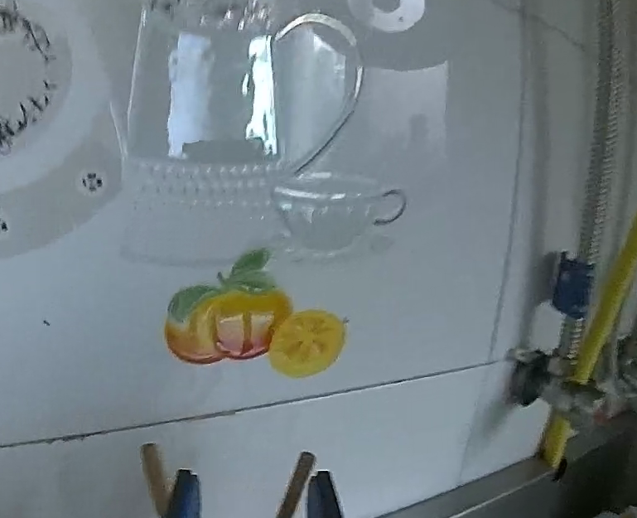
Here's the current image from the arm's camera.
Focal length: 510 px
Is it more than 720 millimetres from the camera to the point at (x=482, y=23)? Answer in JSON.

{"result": false}

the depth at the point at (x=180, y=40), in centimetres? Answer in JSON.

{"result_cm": 20.1}

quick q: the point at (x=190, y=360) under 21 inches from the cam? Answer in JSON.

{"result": true}

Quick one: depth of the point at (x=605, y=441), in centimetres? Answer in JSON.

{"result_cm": 46.7}

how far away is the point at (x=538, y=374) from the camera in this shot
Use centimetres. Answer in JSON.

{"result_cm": 36.5}

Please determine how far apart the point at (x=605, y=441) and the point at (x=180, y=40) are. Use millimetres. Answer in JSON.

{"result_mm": 535}

